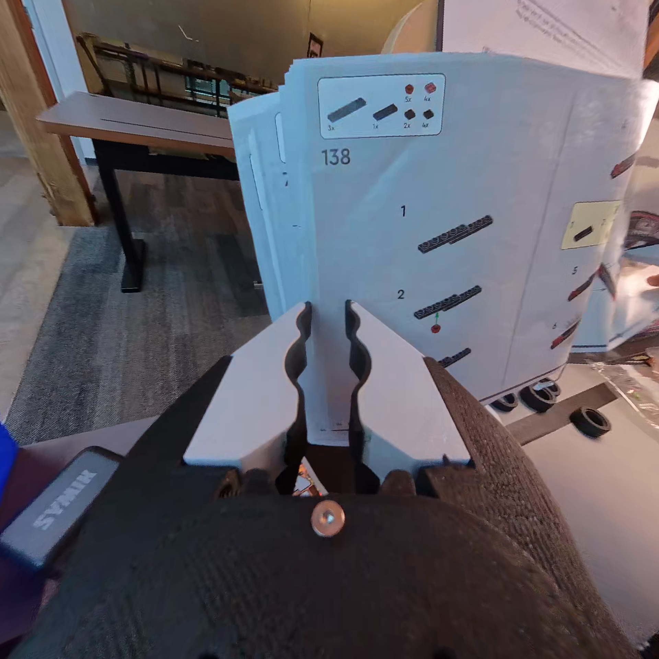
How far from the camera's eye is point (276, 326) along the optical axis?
0.110 meters

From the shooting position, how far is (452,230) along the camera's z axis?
134 millimetres

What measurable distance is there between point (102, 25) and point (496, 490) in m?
3.683

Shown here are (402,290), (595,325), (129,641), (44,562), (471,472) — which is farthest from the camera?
(595,325)

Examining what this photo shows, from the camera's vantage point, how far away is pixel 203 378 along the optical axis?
8.6 cm

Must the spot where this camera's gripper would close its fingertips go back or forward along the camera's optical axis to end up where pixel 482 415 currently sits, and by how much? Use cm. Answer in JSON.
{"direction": "back", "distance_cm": 7.8}

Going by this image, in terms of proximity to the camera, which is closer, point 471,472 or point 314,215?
point 471,472

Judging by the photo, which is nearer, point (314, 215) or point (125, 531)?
point (125, 531)

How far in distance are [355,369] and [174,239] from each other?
7.250 feet

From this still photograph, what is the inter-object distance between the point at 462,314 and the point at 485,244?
1.51 inches

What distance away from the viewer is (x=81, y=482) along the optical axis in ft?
0.680

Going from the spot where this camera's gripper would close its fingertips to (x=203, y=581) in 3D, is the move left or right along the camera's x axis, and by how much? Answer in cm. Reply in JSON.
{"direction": "left", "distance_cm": 1.9}

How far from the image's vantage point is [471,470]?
6.2 centimetres

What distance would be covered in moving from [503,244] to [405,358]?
0.331ft

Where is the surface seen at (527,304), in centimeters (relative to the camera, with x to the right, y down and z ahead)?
(12.2, -1.5, 17.1)

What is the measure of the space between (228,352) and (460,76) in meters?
1.296

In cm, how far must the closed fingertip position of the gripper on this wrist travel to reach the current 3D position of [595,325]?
27.4

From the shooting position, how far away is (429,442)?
68 millimetres

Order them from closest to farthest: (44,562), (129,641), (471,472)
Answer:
(129,641) < (471,472) < (44,562)

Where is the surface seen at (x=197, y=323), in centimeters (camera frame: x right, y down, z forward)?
(-65.3, -2.8, 136.8)

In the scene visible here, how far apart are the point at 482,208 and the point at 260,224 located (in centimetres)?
11.2

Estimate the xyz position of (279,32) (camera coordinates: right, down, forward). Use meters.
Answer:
(-0.470, -2.780, 2.584)

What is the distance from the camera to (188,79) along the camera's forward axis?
2613 millimetres

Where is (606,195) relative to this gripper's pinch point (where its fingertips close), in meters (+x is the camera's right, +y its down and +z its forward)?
(0.158, -0.062, 0.005)

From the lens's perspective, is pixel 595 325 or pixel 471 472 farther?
pixel 595 325

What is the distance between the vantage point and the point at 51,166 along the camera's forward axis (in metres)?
1.537

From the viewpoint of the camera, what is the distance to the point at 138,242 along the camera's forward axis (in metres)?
1.753
